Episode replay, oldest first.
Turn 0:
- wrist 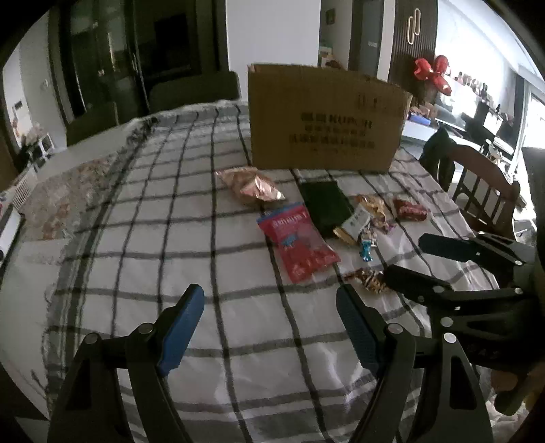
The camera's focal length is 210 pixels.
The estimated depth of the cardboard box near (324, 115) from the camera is 238 mm.
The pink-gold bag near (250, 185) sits 233 mm from the camera.
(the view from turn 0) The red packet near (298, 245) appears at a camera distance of 197 mm.
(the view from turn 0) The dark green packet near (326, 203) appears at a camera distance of 251 mm.
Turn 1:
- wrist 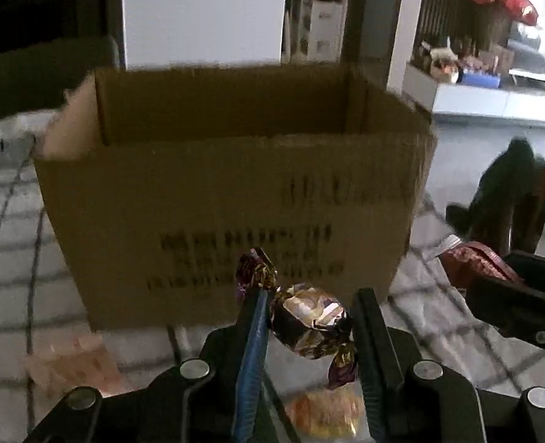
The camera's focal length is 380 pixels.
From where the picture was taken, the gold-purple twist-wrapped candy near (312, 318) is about 116 mm away.
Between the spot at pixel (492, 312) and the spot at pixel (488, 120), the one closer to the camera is the spot at pixel (492, 312).
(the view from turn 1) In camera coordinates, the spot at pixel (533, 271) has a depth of 133 mm.
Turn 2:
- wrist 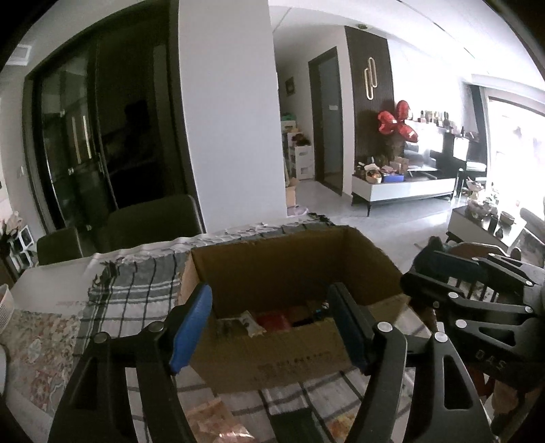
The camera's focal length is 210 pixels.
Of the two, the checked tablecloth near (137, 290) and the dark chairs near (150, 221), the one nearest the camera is the checked tablecloth.
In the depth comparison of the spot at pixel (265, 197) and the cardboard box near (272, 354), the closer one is the cardboard box near (272, 354).
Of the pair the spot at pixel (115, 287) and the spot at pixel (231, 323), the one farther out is the spot at pixel (115, 287).
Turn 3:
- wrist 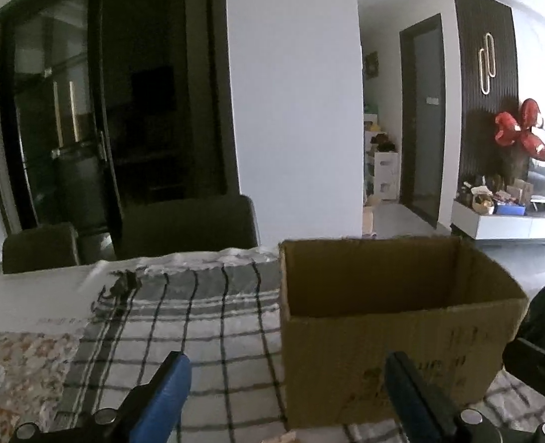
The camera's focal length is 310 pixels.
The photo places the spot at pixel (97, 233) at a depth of 1620 mm.
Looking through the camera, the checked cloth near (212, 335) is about 422 mm away.
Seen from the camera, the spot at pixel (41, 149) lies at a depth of 1415 mm.
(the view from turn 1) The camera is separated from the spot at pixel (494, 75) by 2029 mm.
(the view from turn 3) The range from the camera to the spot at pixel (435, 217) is 2726 mm.
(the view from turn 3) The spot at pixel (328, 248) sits 342 mm from the camera.
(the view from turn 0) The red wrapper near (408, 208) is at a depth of 236 mm.
